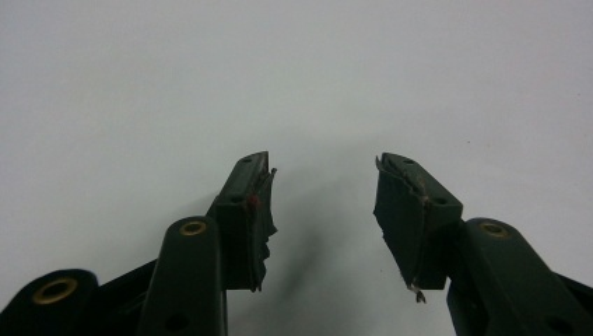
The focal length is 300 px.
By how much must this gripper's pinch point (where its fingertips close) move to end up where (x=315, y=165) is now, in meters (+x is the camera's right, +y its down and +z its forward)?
(0.000, -0.009, 0.036)

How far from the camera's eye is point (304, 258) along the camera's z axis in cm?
12.7

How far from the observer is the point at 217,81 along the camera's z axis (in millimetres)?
178

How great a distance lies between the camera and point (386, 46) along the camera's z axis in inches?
7.54

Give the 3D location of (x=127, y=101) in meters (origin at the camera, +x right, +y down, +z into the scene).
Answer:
(-0.096, -0.038, 0.172)

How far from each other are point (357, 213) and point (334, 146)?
1.46 inches

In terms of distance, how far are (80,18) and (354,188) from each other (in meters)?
0.224

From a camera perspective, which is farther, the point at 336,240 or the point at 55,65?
the point at 55,65

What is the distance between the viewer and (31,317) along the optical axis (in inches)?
2.03

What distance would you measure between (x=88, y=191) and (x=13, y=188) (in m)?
0.038

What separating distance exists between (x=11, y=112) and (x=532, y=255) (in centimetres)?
24.0

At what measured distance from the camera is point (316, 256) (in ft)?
0.418

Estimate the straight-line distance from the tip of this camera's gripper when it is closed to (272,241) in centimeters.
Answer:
3.6

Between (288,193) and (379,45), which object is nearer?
(288,193)

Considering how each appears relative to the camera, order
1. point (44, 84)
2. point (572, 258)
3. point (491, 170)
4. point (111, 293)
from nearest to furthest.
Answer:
point (111, 293) → point (572, 258) → point (491, 170) → point (44, 84)

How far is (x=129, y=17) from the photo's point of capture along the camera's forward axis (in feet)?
0.694

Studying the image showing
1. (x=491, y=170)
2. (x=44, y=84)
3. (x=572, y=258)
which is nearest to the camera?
(x=572, y=258)

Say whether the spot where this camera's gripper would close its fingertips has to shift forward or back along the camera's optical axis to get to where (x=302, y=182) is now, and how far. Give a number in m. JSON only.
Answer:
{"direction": "forward", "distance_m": 0.031}

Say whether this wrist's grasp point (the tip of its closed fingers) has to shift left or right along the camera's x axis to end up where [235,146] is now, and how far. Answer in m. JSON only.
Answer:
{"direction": "left", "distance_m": 0.041}

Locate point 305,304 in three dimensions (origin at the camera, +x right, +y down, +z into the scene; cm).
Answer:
(0.3, 5.3, 11.8)

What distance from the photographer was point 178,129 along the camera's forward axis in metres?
0.161

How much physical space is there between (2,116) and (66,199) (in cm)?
7.5

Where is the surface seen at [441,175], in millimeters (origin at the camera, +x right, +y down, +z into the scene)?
(70, 4, 146)

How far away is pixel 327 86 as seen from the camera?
0.175m

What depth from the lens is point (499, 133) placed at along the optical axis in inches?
6.22

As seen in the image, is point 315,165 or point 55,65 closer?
point 315,165

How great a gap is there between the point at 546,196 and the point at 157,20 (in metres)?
0.252
